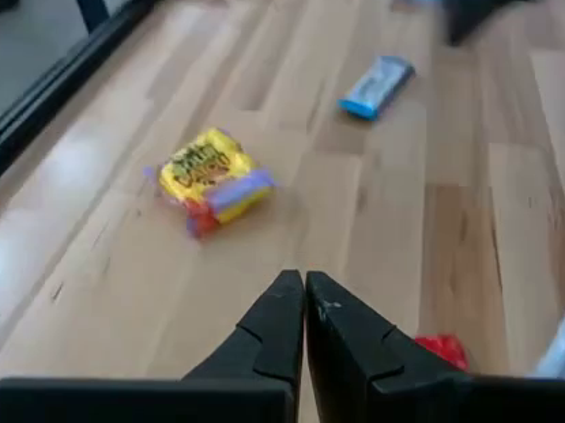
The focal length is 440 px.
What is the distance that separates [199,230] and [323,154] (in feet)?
0.37

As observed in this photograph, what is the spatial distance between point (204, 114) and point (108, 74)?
133 millimetres

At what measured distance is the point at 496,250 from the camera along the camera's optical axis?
26.6 centimetres

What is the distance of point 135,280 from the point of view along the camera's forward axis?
10.43 inches

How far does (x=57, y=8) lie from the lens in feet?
9.01

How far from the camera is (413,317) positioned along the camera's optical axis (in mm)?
240

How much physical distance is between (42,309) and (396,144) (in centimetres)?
26.6

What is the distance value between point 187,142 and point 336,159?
12.1 cm

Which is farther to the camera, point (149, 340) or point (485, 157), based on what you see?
point (485, 157)

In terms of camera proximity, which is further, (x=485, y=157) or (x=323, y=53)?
(x=323, y=53)

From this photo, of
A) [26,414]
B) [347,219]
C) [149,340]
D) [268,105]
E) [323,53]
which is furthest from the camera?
[323,53]

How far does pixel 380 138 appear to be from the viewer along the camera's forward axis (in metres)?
0.34

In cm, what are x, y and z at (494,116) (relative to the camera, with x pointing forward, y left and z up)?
(35.4, -16.7, 7.5)

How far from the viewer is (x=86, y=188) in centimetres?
32.4

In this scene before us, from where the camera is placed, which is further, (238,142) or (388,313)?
(238,142)

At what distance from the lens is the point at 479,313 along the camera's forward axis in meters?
0.24

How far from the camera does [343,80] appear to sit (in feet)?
1.31

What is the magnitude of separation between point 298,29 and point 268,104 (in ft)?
0.46

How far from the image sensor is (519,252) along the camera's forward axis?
0.27 m

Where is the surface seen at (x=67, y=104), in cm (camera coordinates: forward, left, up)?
(40.1, 20.0, 10.0)

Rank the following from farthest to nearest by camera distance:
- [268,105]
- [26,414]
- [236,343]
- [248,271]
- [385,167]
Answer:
[268,105]
[385,167]
[248,271]
[236,343]
[26,414]

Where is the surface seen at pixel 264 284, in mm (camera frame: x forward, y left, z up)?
(259, 11, -43)

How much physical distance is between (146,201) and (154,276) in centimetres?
6.7
